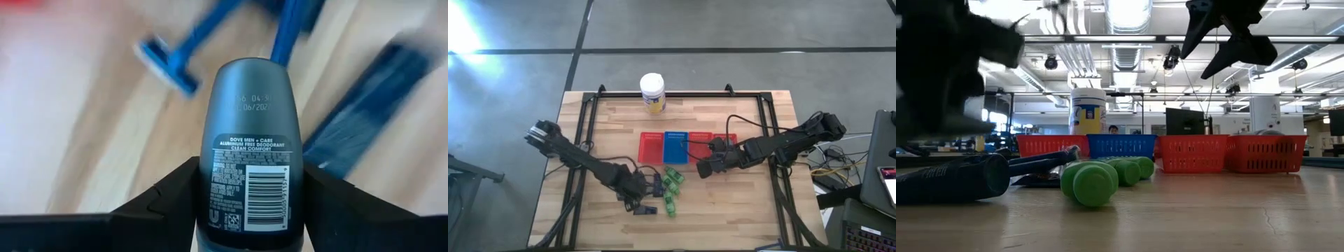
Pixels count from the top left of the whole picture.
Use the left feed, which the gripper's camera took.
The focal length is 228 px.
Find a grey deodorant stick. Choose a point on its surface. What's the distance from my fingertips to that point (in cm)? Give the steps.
Where the fingertips would meet: pixel (246, 168), depth: about 11.0 cm
Grey deodorant stick: pixel (252, 151), depth: about 8.2 cm
Forward = object depth - fingertip depth = 8.2 - 11.0 = -2.8 cm
Right of the fingertips: about 0.0 cm
Down from the fingertips: about -1.1 cm
Total distance = sqrt(forward^2 + right^2 + down^2) = sqrt((-2.8)^2 + 0.0^2 + (-1.1)^2) = 3.0 cm
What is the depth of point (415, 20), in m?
0.191
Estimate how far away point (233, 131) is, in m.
0.085
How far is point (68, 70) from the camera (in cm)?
15.0
